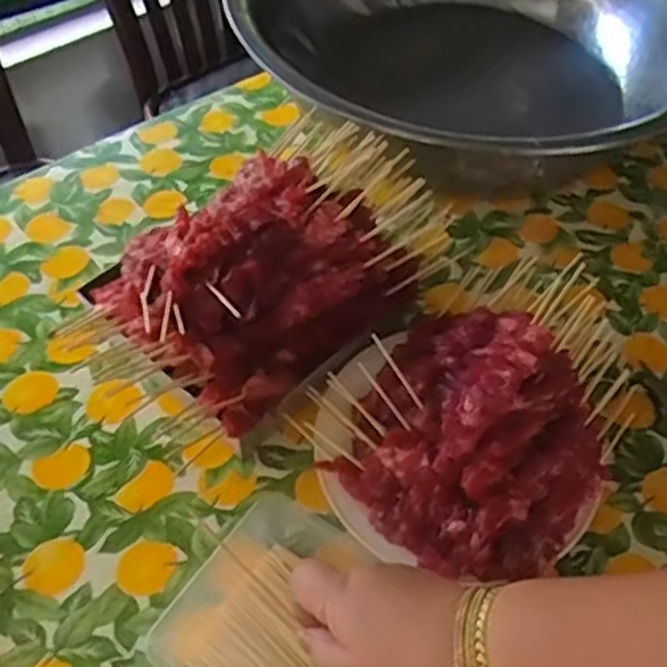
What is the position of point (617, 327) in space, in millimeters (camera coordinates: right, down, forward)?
(300, -6, 814)

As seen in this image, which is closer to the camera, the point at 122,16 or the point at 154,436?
the point at 154,436

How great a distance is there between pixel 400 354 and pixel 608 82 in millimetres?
618

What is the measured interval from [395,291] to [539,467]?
211 millimetres

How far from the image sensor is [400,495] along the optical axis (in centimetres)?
63.7

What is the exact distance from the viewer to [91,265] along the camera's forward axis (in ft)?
2.79

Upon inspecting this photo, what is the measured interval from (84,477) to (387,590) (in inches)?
13.64

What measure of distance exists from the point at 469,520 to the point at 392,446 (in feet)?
0.28

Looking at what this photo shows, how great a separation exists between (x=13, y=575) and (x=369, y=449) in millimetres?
301

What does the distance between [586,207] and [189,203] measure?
47.0cm

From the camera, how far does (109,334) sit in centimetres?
78.0

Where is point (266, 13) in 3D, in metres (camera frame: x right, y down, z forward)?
(-0.089, -0.424, 1.032)

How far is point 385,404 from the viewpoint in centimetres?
68.6

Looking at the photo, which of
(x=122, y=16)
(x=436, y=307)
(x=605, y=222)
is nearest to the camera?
(x=436, y=307)

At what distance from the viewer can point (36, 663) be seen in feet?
2.00

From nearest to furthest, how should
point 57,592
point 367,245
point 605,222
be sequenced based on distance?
point 57,592
point 367,245
point 605,222

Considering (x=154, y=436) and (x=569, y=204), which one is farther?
(x=569, y=204)

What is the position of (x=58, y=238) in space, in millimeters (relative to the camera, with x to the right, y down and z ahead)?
(-301, -104, 876)

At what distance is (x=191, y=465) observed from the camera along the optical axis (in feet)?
2.30

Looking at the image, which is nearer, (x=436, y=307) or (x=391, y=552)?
(x=391, y=552)

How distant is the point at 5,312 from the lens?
2.676ft

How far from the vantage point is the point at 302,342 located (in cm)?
69.9

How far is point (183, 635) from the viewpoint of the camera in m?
0.61
